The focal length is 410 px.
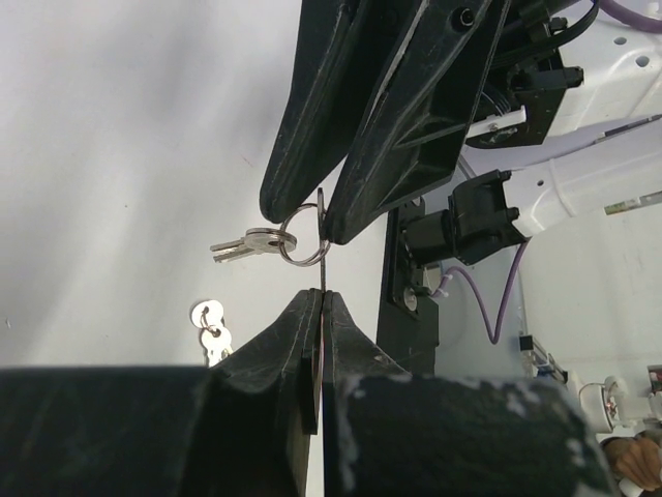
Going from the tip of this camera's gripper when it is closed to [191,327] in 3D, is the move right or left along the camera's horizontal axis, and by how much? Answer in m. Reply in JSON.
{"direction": "left", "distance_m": 0.091}

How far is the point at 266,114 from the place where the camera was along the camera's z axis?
14.95 inches

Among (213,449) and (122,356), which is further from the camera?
(122,356)

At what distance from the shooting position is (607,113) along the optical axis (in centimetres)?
26.6

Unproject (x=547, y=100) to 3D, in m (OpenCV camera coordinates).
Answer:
(0.129, -0.092, 0.244)

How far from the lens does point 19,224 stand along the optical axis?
20.6 cm

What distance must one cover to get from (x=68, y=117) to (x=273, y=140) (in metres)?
0.17

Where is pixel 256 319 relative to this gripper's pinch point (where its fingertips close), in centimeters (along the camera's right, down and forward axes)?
(-5.7, 3.5, 16.3)

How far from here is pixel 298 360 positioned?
83mm

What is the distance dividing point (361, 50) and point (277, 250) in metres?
0.08

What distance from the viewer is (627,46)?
0.25 metres

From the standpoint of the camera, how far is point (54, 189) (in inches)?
8.79

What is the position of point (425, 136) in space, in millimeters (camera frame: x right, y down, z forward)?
(34, -44, 152)

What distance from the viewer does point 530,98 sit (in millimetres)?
242

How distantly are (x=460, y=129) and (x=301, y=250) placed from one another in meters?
0.23

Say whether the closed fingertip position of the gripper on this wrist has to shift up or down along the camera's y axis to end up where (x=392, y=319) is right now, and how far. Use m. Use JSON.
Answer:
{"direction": "down", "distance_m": 0.061}

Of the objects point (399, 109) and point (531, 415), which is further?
point (399, 109)

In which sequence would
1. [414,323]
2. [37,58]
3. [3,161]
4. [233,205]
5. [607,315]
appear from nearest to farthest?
[3,161] → [37,58] → [233,205] → [414,323] → [607,315]

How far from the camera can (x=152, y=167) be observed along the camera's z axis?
274 millimetres

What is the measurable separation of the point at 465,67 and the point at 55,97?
0.23m

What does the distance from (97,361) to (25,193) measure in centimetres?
9.8

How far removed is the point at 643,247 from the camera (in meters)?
2.04

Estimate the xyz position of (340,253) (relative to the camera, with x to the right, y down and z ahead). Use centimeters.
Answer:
(0.6, 0.1, 42.0)

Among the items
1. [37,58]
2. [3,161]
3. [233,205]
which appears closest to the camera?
[3,161]

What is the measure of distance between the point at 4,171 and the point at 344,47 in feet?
0.62

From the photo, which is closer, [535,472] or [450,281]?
[535,472]

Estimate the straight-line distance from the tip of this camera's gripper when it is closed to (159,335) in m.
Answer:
0.15
